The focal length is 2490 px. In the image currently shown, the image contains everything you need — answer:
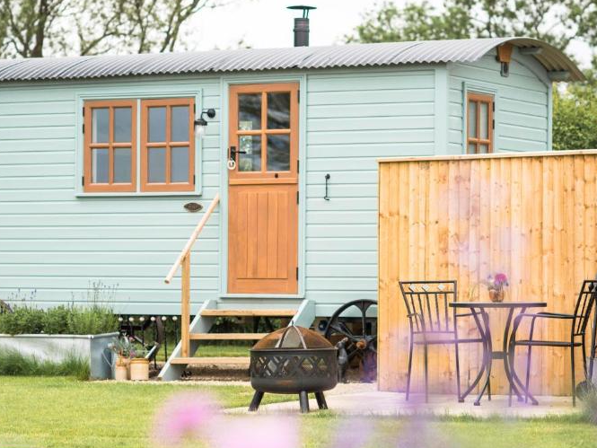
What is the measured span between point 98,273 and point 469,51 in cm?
455

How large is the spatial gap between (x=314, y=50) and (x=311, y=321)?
2.43 meters

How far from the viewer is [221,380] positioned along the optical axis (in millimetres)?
20630

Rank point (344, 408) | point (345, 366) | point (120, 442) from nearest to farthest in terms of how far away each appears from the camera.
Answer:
point (120, 442) → point (344, 408) → point (345, 366)

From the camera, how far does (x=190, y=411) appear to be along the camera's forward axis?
16.7 metres

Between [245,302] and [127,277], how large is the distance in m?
1.38

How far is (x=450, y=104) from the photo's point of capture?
20900 millimetres

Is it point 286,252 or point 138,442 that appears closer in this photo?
point 138,442

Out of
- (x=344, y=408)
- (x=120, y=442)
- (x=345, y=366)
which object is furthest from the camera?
(x=345, y=366)

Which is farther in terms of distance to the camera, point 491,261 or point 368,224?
point 368,224

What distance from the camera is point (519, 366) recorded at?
17426mm

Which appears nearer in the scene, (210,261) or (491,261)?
(491,261)

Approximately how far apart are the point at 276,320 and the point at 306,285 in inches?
145

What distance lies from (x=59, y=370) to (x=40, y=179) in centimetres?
294

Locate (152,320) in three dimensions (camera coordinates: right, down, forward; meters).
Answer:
(-1.44, 0.95, 24.46)

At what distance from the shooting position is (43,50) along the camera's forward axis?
39974 mm

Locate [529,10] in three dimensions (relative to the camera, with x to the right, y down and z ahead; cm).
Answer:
(396, -366, 4272)

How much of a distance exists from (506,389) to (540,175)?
1.54 m

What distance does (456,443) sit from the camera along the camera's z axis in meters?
12.5

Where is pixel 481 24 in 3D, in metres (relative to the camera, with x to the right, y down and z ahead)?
(3.23, -3.52, 43.97)

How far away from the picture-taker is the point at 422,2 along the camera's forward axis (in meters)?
52.1

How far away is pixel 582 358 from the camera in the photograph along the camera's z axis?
17.1m

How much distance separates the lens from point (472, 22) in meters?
44.3
